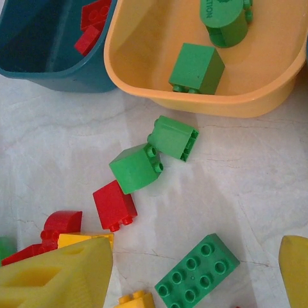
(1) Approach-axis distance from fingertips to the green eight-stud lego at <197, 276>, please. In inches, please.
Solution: 2.5in
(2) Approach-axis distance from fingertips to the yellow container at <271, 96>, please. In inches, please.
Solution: 3.9in
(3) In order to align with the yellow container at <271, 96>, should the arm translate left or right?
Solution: right
